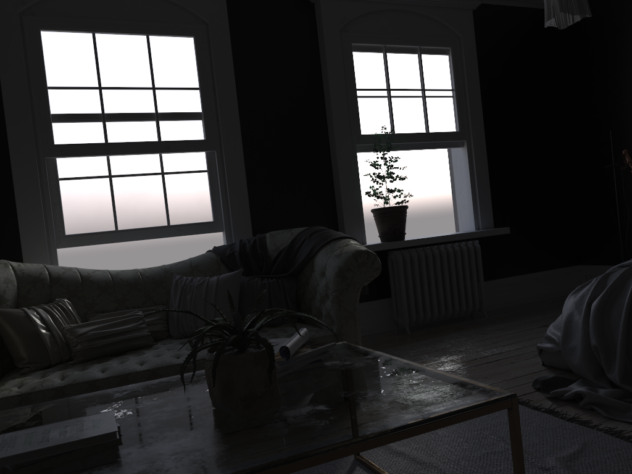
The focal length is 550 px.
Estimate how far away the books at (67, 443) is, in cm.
156.9
